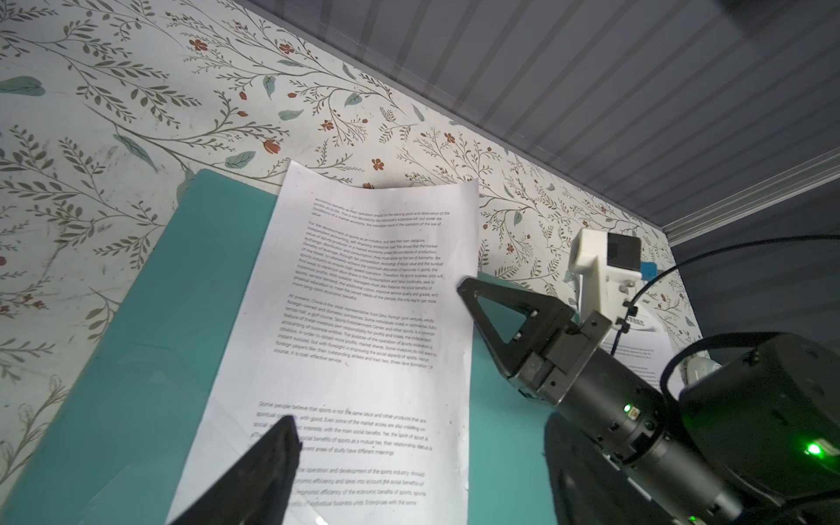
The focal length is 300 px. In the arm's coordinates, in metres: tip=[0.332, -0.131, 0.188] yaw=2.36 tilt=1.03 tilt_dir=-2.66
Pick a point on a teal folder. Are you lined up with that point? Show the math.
Teal folder: pixel (100, 474)
Going straight down, the gripper lands at: (317, 434)
Offset right in the image ≈ -0.121 m
Offset up in the image ≈ -0.019 m
Image right, in the arm's axes = (cos(yaw), sin(yaw)) = (cos(2.36), sin(2.36)) = (-0.710, 0.704)
Image up, in the arm's axes = (-sin(yaw), cos(yaw)) = (-0.704, -0.710)
Move = offset right * image right + offset up * image up = -0.121 * (-0.710, 0.704) + (-0.019) * (-0.704, -0.710) = (0.099, -0.072) m
Target = tip + move = (0.332, -0.131) + (0.099, -0.072) = (0.431, -0.203) m
Length of the move = sqrt(0.099^2 + (-0.072)^2) = 0.122 m
Lined up (within 0.02 m)? 0.122 >= 0.02, so no
